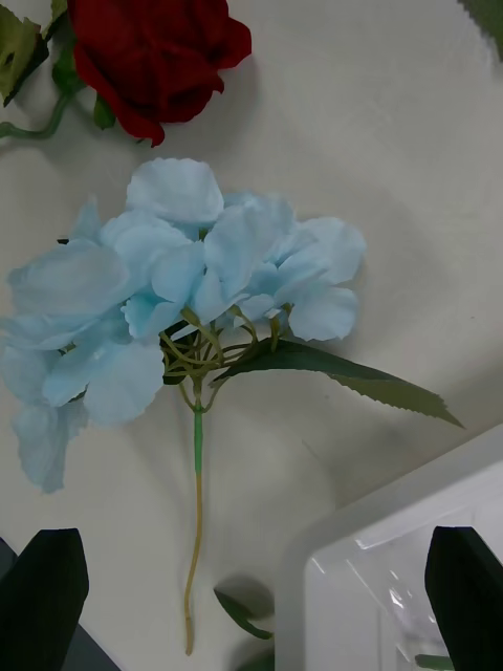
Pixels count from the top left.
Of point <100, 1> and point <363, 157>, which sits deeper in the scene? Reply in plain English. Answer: Point <363, 157>, I'd say.
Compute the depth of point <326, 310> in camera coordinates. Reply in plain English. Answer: Approximately 19 centimeters.
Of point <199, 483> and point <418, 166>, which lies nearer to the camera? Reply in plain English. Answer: Pretty sure it's point <418, 166>.
